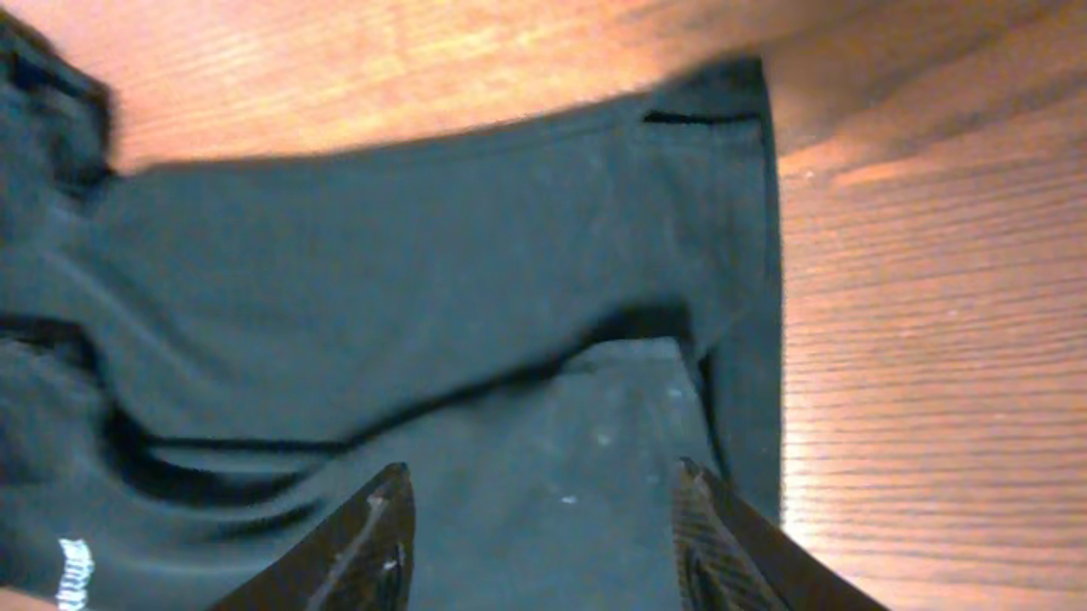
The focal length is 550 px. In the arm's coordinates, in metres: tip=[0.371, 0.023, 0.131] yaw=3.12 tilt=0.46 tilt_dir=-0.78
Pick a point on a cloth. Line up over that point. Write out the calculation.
Cloth: pixel (425, 291)
Spot straight below the gripper: (655, 351)
Gap right in the image ≈ -0.107 m
Gap up in the image ≈ 0.020 m
Image right, in the arm's axes = (cos(yaw), sin(yaw)) = (cos(3.12), sin(3.12)) = (-1.000, 0.022)
Image up, in the arm's axes = (-sin(yaw), cos(yaw)) = (-0.022, -1.000)
Move = gap right × image right + gap up × image up = -0.107 × (-1.000, 0.022) + 0.020 × (-0.022, -1.000) = (0.107, -0.022) m
New position = tip + move = (0.371, 0.023) + (0.107, -0.022) = (0.478, 0.001) m
Distance to move = √(0.107² + (-0.022)²) = 0.109 m
Lined up before the move (within 0.02 m)? 0.109 ≥ 0.02, so no
